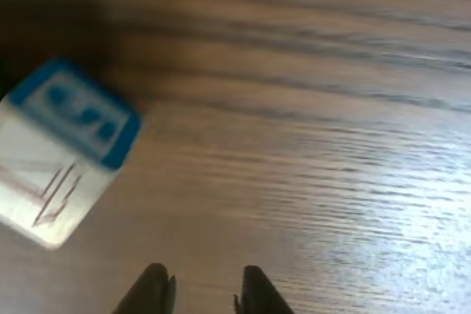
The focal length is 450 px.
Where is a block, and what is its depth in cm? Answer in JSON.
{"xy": [57, 140], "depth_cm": 10.0}
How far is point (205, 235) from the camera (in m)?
0.145
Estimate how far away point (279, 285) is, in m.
0.151
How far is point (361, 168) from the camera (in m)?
0.127
